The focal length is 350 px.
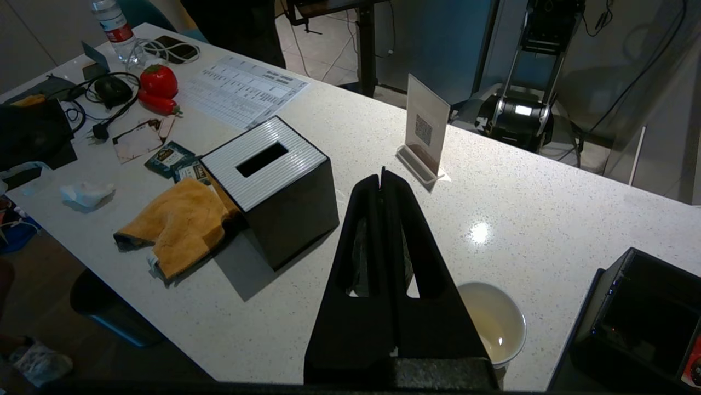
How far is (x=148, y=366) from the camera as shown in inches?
49.72

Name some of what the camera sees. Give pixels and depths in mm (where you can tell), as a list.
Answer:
- tea bag (358, 258)
- cup (492, 321): 413 mm

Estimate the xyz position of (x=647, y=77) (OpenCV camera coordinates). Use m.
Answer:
(1.160, -0.475, 1.339)

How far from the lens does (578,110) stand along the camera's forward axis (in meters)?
1.628

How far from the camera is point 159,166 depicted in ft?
2.331

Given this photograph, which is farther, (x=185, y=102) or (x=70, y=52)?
(x=70, y=52)

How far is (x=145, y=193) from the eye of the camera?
67.5cm

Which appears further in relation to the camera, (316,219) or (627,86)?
(627,86)

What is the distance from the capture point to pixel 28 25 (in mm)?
1642

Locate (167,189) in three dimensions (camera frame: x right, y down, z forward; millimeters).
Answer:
(-332, -18, 636)

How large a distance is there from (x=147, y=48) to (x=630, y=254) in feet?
3.989

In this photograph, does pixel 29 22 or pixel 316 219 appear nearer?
pixel 316 219

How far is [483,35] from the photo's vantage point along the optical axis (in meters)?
1.602

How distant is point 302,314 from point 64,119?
2.548ft

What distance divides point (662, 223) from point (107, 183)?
98.9cm

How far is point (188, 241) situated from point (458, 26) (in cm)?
157.5

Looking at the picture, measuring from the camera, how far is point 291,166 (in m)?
0.467

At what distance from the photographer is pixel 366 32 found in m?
1.438
